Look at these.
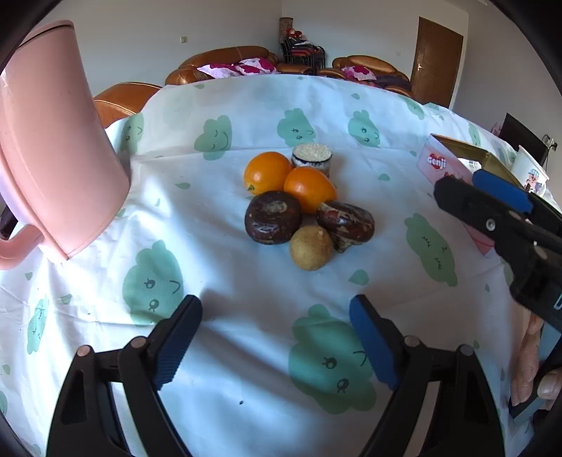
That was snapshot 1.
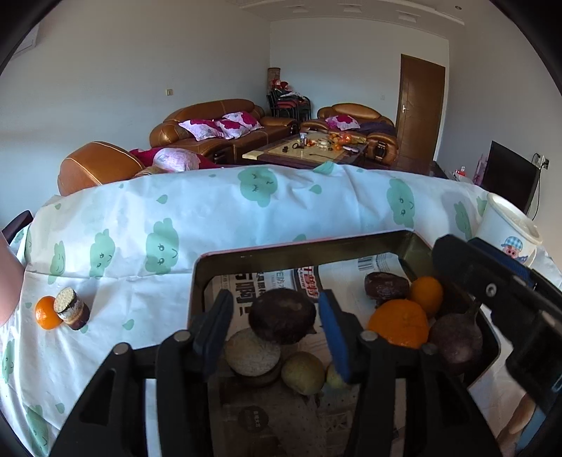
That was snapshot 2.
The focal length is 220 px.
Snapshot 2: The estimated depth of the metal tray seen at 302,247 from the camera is 6.7 inches.
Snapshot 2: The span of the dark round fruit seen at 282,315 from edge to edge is 1.5 inches.
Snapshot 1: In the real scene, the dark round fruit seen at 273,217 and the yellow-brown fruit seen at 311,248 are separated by 1.2 inches, point to point.
